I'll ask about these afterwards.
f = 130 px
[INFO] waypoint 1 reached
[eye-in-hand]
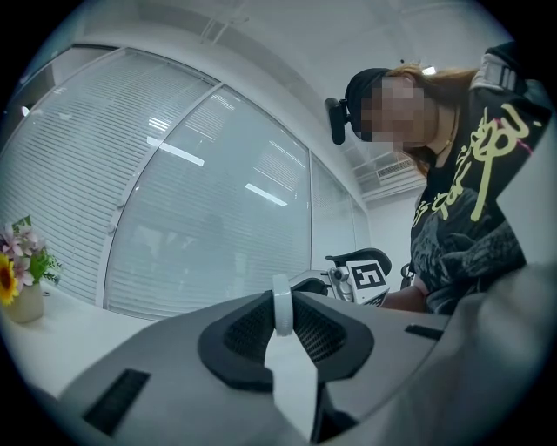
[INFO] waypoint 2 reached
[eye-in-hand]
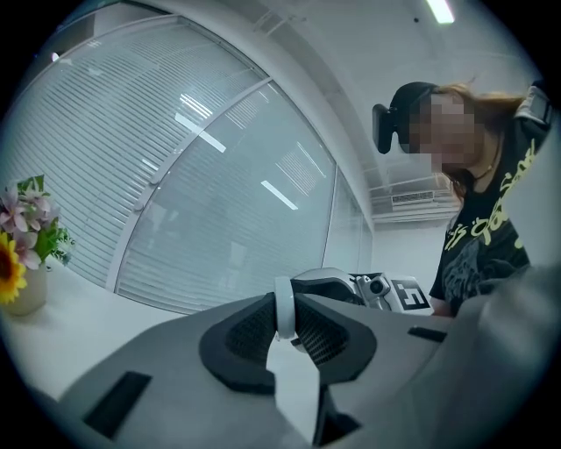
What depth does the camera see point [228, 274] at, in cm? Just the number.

50.4

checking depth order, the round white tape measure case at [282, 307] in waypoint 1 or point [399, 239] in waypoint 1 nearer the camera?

round white tape measure case at [282, 307] in waypoint 1

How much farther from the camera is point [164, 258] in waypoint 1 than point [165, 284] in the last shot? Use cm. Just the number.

5.5

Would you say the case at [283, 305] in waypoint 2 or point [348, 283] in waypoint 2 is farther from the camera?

point [348, 283] in waypoint 2

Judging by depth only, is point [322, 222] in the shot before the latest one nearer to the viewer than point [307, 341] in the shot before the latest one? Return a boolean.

False

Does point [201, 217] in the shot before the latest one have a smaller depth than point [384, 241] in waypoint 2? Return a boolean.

True

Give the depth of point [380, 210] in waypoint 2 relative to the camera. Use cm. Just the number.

268.3

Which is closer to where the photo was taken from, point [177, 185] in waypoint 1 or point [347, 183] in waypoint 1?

point [177, 185] in waypoint 1

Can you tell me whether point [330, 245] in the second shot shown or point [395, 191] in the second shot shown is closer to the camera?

point [330, 245] in the second shot shown

